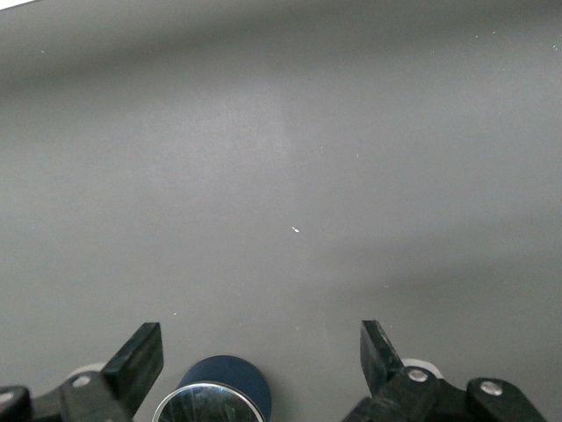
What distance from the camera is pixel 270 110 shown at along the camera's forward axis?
1.664 ft

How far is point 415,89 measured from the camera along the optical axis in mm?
485

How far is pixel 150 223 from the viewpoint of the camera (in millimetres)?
545

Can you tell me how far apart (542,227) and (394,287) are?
0.229 meters

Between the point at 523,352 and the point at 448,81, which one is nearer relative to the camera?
the point at 448,81

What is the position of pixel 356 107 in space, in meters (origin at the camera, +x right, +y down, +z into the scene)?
(0.107, -0.156, 0.496)

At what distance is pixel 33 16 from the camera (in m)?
0.523

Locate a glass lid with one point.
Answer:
[217, 400]

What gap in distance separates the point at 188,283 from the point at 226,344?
0.389 ft

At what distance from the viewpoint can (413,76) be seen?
48.4cm

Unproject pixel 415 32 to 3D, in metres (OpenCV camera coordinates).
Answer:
(0.186, -0.258, 0.476)

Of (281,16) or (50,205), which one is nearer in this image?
(281,16)

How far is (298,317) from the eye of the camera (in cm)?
54.2

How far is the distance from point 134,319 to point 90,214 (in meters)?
0.189

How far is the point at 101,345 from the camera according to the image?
1.898ft

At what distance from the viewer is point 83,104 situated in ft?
1.744

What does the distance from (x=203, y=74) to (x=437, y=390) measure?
515mm
